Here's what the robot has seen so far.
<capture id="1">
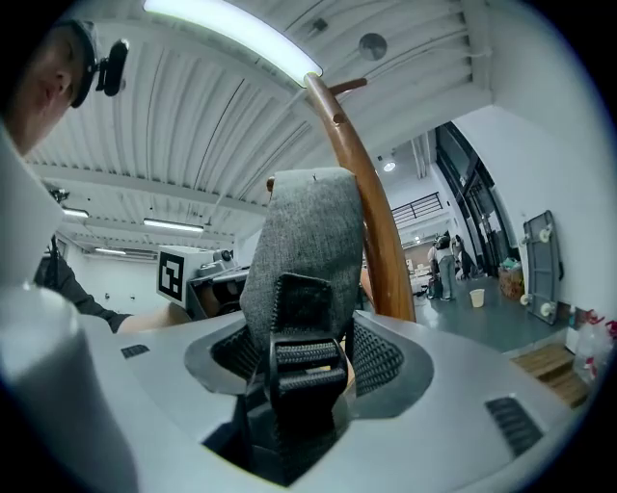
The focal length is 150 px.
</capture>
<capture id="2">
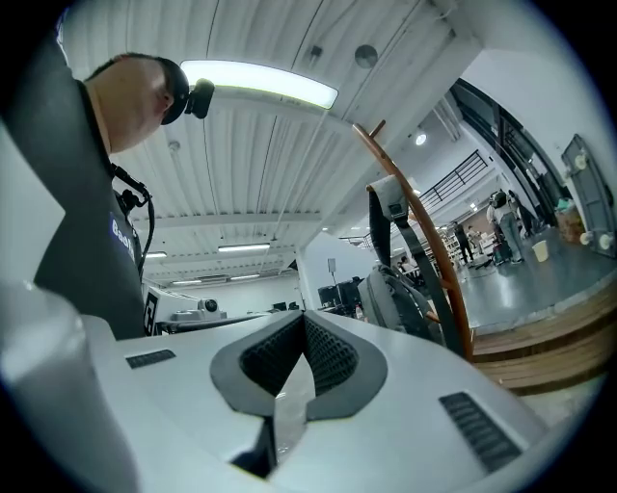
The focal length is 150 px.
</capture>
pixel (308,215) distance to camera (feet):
10.6
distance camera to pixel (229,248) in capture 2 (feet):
10.0
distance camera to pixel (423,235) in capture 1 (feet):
15.7
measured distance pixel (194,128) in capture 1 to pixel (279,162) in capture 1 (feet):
3.6
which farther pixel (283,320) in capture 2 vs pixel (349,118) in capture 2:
pixel (349,118) in capture 2
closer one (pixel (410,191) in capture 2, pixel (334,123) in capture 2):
pixel (410,191) in capture 2
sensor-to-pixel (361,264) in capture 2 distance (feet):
16.4
